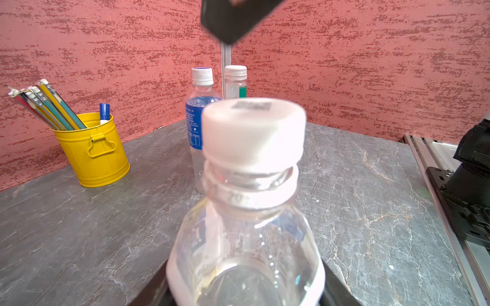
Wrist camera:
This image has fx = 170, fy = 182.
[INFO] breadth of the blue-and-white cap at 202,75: 3.0 cm
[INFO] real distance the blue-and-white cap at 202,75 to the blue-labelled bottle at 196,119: 6.0 cm
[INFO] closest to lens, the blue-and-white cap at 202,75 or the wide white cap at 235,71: the blue-and-white cap
